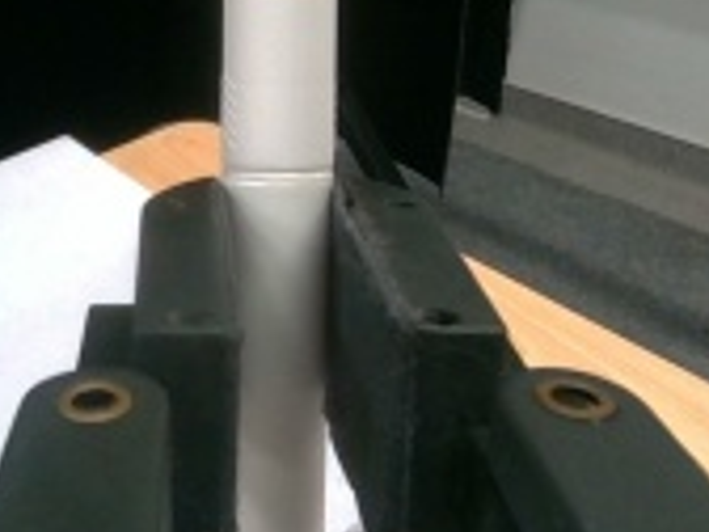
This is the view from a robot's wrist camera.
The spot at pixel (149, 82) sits 121.2cm from the camera.
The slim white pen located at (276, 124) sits 9.4cm from the camera.
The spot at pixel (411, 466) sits 7.8cm from the camera.
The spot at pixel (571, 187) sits 176.4cm from the camera.
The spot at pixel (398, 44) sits 135.2cm from the camera.
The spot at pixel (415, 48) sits 133.4cm from the camera.
